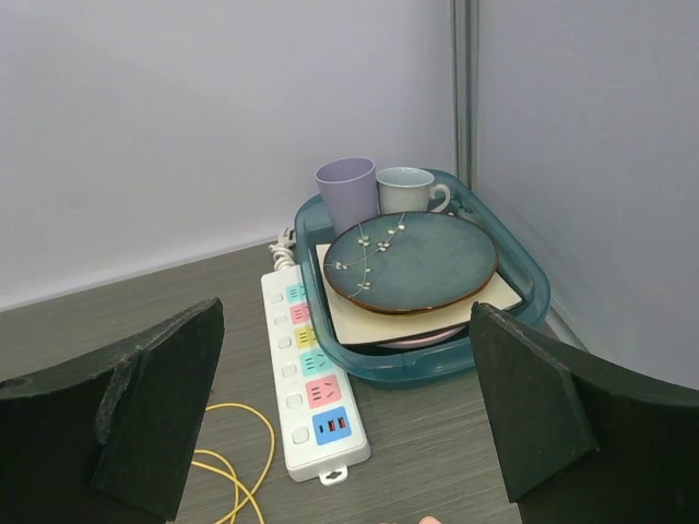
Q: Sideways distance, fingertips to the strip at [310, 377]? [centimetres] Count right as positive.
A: -4.2
